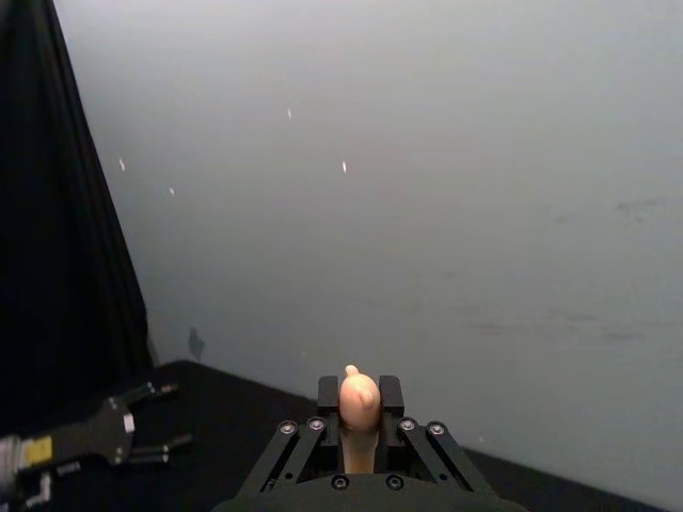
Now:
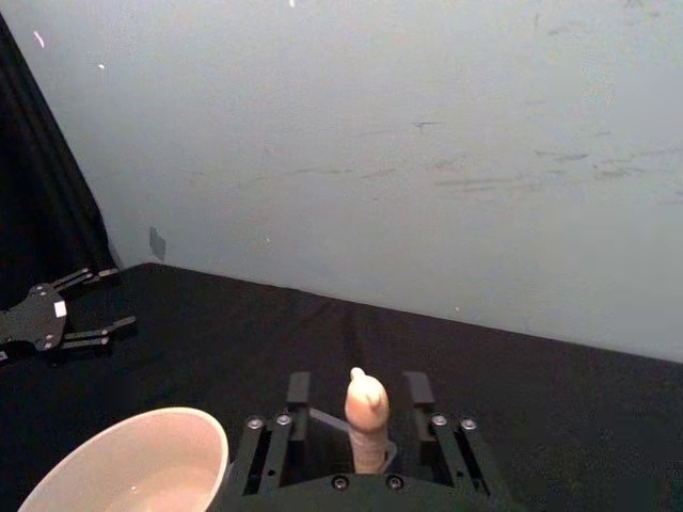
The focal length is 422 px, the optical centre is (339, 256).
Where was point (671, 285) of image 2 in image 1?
[681, 439]
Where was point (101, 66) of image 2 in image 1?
[170, 191]
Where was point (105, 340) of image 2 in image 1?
[166, 457]
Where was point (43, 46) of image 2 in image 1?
[122, 170]
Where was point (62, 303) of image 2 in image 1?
[130, 417]
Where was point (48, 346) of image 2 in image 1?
[118, 460]
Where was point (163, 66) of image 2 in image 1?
[225, 199]
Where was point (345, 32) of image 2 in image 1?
[385, 195]
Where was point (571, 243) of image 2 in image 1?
[584, 389]
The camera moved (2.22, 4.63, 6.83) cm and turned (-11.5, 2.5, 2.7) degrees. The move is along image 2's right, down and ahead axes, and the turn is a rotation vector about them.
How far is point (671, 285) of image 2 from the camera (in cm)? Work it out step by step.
Match in image 1: (681, 439)
Lens distortion: small
With the camera's turn undone = (681, 439) rotated by (11.5, -2.5, -2.7) degrees = (639, 327)
Parallax in y = 327 - 285 = 42 px
Pixels from centre = 327 - 256 = 71 px
Depth = (focal length * move down - pixels from centre * move ahead) / parallax = (422 * 4.63 - 71 * 6.83) / 42 = (1953.86 - 484.93) / 42 = 1468.93 / 42 = 35.0 cm
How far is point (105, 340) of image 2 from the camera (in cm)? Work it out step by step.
Match in image 1: (166, 457)
Lens distortion: small
With the camera's turn undone = (166, 457) rotated by (11.5, -2.5, -2.7) degrees = (165, 371)
Parallax in x = 165 - 105 = 60 px
Pixels from centre = 165 - 339 = -174 px
Depth = (focal length * move right - pixels from centre * move ahead) / parallax = (422 * 2.22 - (-174) * 6.83) / 60 = (936.84 - (-1188.42)) / 60 = 2125.26 / 60 = 35.4 cm
